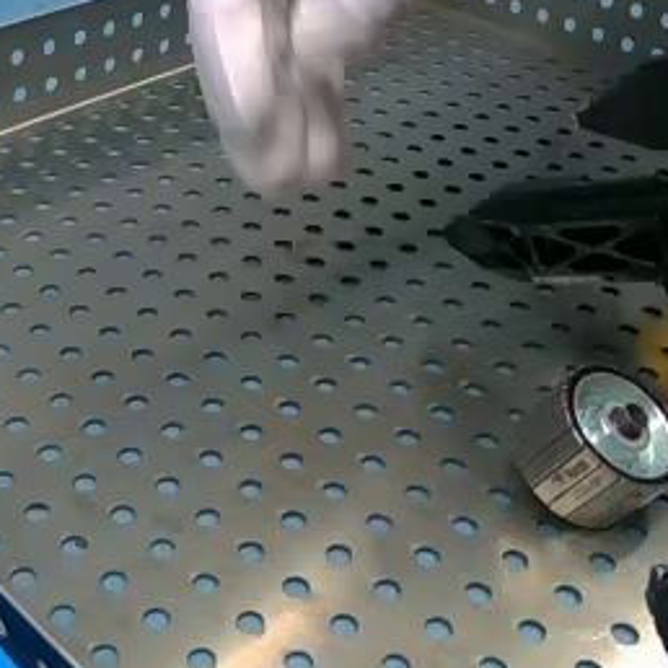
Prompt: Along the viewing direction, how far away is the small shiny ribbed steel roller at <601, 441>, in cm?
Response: 26.0cm

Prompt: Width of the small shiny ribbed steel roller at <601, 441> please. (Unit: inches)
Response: 1.6in

